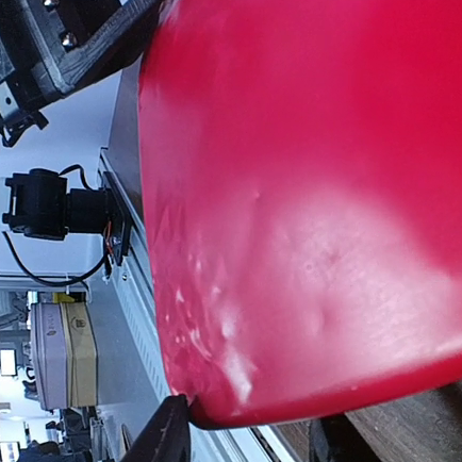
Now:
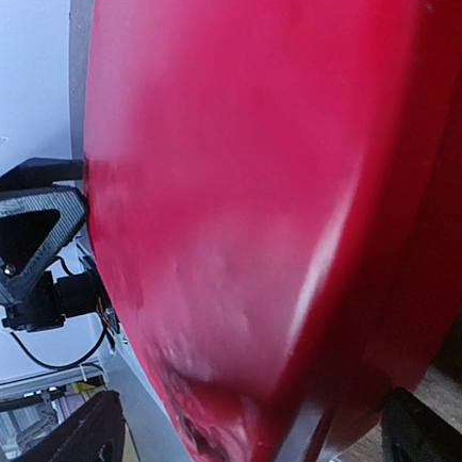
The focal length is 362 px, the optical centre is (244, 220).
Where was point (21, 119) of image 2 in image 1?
hidden
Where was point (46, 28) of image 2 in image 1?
out of view
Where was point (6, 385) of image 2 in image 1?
out of view
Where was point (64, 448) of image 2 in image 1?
on the gripper
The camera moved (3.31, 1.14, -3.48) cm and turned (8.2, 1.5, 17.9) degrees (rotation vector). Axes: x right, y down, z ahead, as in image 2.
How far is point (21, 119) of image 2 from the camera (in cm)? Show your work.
In image 1: hidden, so can't triangulate
Depth ≈ 58.6 cm
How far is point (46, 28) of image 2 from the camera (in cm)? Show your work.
In image 1: out of view, so can't triangulate
Depth ≈ 58.1 cm
